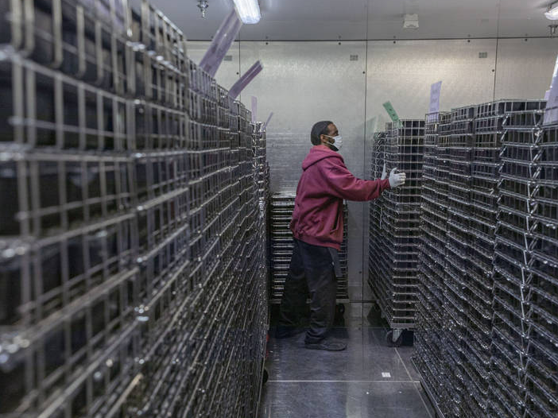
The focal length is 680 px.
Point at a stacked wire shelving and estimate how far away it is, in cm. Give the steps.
Position in the image: (397, 226)
Opposite edges: (393, 342), (401, 121)
Size in the image = √((401 - 393)² + (342 - 121)²) = 221 px
Physical size ≈ 159.6 cm
Depth = focal length × physical size / size in the image = 680 × 159.6 / 221 = 491.1 cm
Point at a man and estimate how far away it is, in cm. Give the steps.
Position in the image: (321, 235)
Opposite edges: (306, 346), (333, 122)
Size in the image = √((333 - 306)² + (346 - 122)²) = 226 px
Physical size ≈ 162.3 cm
Depth = focal length × physical size / size in the image = 680 × 162.3 / 226 = 488.3 cm
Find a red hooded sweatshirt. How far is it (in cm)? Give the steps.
Position in the image: (327, 197)
Opposite edges: (309, 242), (340, 154)
Size in the image = √((340 - 309)² + (242 - 154)²) = 93 px
Physical size ≈ 67.1 cm
Depth = focal length × physical size / size in the image = 680 × 67.1 / 93 = 490.6 cm
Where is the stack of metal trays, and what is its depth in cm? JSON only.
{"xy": [482, 268], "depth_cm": 307.7}
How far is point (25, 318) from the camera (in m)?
1.298
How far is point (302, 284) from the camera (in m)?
5.215
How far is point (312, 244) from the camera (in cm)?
491.8
